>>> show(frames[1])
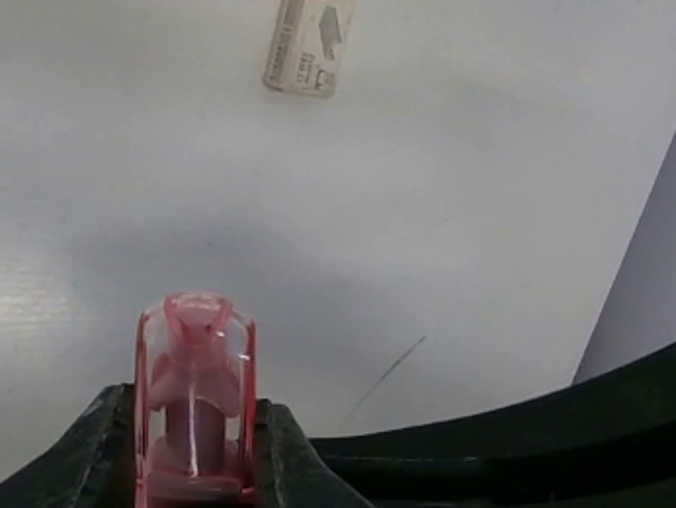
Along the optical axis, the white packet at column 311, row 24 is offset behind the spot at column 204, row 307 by 0.224 meters.
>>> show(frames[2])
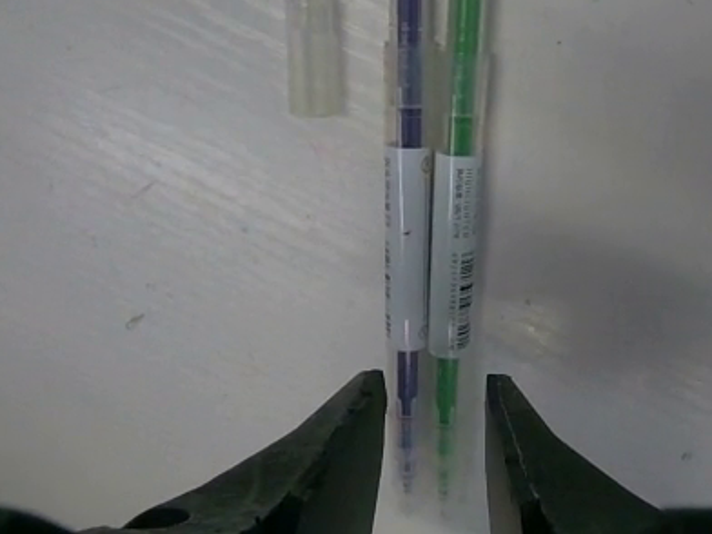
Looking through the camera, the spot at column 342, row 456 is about 0.101 meters away.
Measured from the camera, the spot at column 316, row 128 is 0.161 meters away.
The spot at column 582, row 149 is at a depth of 0.149 meters.
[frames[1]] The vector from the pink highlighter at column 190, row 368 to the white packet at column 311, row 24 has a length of 0.254 meters.
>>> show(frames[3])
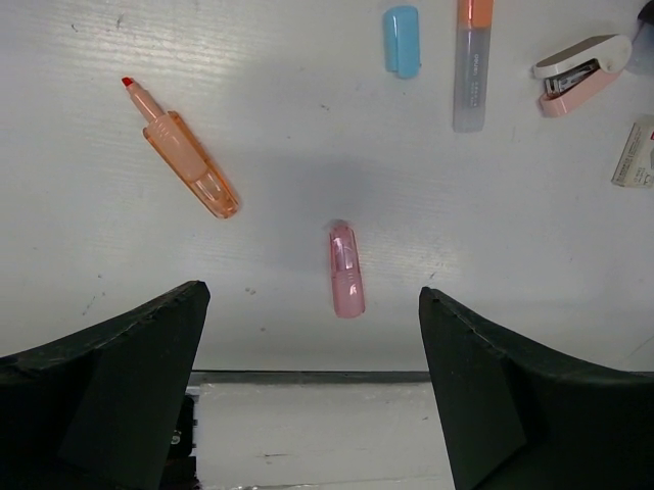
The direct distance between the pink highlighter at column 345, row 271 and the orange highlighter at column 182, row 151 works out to 0.157 meters.
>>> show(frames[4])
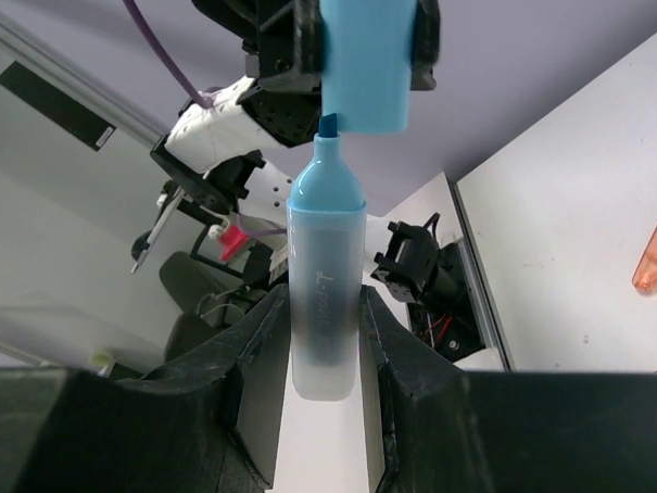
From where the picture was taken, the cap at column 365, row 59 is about 0.106 meters away.
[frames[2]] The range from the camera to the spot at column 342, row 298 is 0.176 meters.
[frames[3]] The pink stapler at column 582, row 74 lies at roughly 0.301 meters from the camera.
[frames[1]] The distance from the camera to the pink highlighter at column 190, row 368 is 0.128 meters.
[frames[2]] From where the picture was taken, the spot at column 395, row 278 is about 0.165 meters away.
